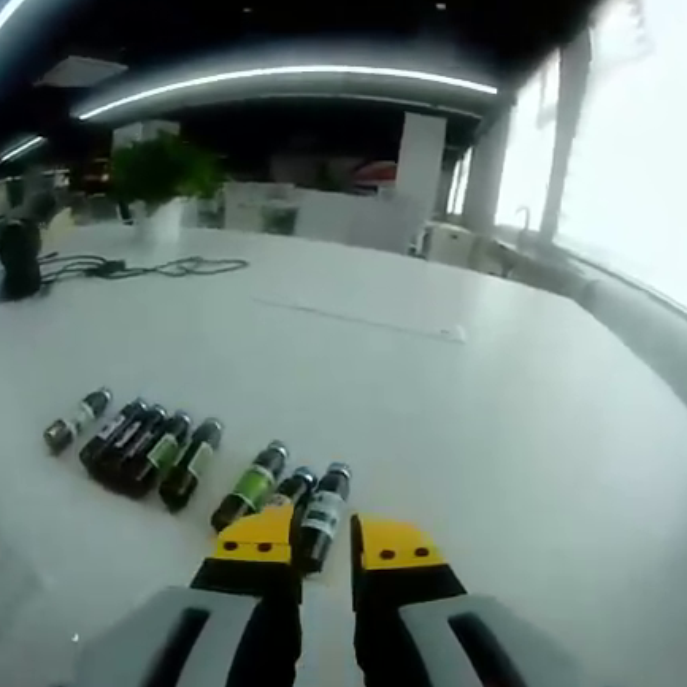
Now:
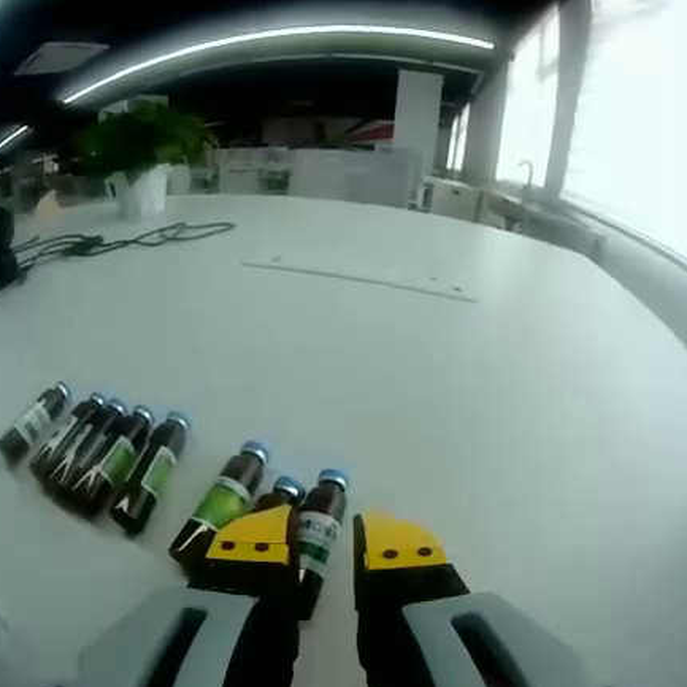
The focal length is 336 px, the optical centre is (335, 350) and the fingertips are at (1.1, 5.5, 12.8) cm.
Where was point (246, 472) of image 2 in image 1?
[272, 462]
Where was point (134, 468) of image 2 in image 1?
[180, 457]
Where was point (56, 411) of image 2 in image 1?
[100, 411]
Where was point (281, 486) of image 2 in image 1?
[300, 473]
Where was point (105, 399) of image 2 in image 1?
[148, 404]
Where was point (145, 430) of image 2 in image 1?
[186, 430]
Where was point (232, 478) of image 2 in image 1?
[262, 466]
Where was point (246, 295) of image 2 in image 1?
[263, 329]
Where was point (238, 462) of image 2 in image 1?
[266, 455]
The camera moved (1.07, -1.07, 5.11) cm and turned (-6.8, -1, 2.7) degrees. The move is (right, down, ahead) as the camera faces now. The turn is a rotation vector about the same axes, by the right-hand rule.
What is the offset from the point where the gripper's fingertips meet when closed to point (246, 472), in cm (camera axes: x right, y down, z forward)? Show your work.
Match in image 1: (272, 462)
Lens distortion: small
Without the rotation = (272, 462) rotated by (6.8, 1, -2.7) degrees = (284, 422)
Parallax in y = 422 - 472 = -50 px
Pixels from centre = 422 - 350 = 72 px
Depth = (focal length * move down - pixels from centre * move ahead) / parallax = (336 * (-1.07) - 72 * 5.11) / (-50) = (-359.52 - 367.92) / (-50) = -727.44 / (-50) = 14.5 cm
Right of the camera ~ -4.1 cm
Down from the camera ~ 5.7 cm
From the fingertips = (right, down, depth) - fingertips = (-4.1, 5.7, 14.5) - (1.1, 5.5, 12.8) = (-5.2, 0.2, 1.7) cm
Between the fingers? no
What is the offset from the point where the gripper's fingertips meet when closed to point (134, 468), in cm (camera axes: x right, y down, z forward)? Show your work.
Match in image 1: (180, 457)
Lens distortion: too large to triangulate
Depth by eye ~ 13.5 cm
Right of the camera ~ -9.8 cm
Down from the camera ~ 5.8 cm
From the fingertips = (right, down, depth) - fingertips = (-9.8, 5.8, 13.5) - (1.1, 5.5, 12.8) = (-10.9, 0.3, 0.7) cm
Between the fingers? no
